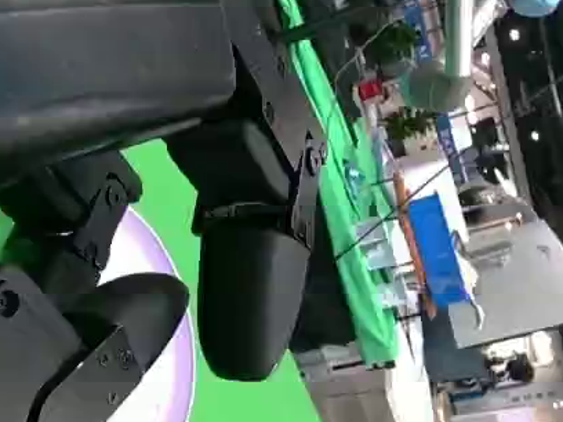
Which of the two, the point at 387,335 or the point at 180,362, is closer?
the point at 180,362

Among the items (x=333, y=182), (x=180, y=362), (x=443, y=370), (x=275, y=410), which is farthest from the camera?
(x=443, y=370)

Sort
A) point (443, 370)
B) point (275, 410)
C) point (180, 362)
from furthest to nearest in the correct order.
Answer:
point (443, 370)
point (275, 410)
point (180, 362)

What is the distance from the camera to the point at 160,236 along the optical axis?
495 millimetres

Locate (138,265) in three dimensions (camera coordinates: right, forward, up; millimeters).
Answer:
(-114, 427, -44)

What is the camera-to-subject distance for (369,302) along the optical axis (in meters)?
1.007

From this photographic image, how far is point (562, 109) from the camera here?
17.218 feet

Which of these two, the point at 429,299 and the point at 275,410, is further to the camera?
the point at 429,299

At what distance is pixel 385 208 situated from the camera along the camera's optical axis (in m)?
1.397

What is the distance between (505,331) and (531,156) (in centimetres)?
454.2

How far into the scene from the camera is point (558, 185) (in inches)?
210.65

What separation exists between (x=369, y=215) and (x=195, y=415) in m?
0.788

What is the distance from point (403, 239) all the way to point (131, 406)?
80.8 cm

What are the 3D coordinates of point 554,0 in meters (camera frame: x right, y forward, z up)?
(0.731, 1.547, 0.566)

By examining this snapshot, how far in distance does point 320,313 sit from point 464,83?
31.37 inches

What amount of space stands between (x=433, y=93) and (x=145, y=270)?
125.0cm

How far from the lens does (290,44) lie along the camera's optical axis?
2.904 ft

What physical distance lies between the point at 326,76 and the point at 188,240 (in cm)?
65.8

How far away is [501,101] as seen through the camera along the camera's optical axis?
5363 mm

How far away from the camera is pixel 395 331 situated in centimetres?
109.3

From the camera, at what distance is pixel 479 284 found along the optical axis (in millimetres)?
1453

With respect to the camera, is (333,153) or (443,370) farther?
(443,370)

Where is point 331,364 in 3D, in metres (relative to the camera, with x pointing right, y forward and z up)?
(0.101, 1.085, -0.311)
